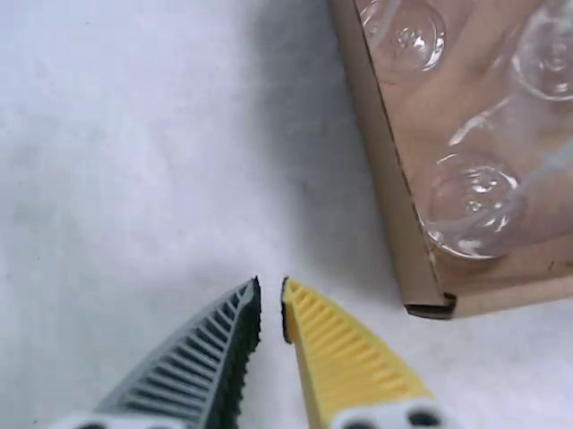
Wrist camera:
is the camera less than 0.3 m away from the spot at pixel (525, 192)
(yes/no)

Yes

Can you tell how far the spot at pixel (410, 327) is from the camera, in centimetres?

15.6

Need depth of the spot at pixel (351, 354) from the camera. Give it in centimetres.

9.9

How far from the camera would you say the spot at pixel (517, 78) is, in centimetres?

17.0

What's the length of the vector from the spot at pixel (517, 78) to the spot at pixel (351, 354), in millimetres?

141

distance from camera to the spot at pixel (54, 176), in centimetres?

17.3

